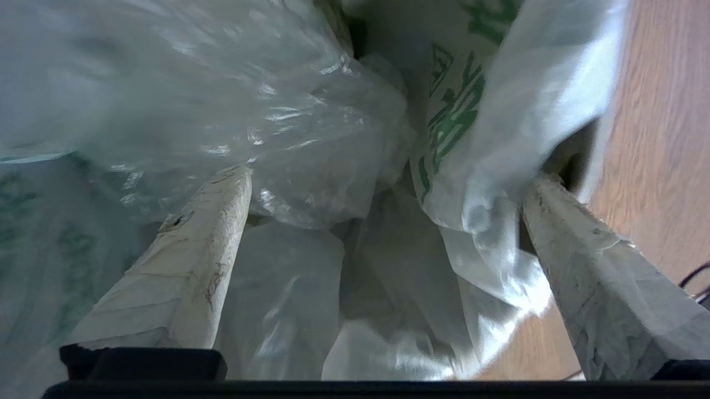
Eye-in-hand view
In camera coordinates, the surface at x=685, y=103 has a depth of 51 cm.
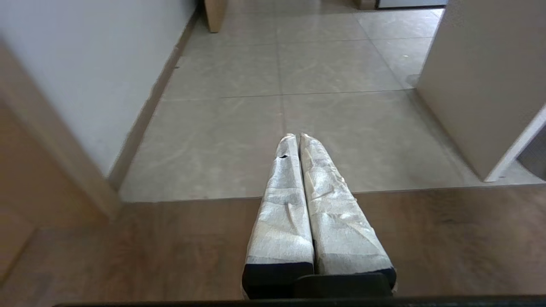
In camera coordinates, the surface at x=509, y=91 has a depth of 82 cm.
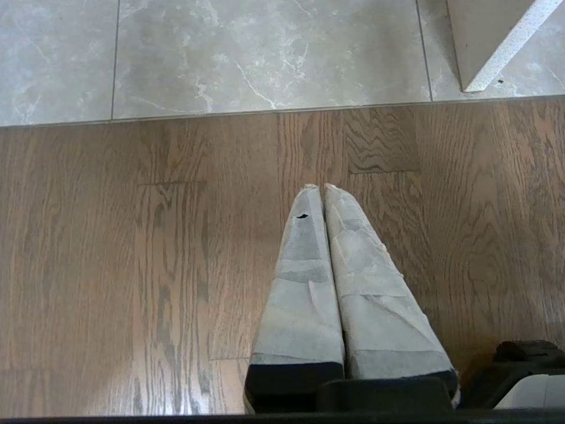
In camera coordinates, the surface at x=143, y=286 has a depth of 66 cm.
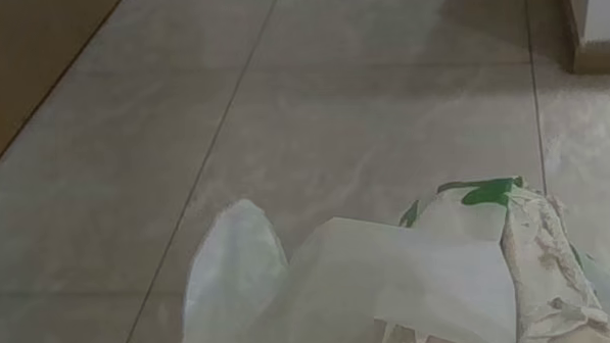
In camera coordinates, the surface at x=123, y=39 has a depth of 167 cm.
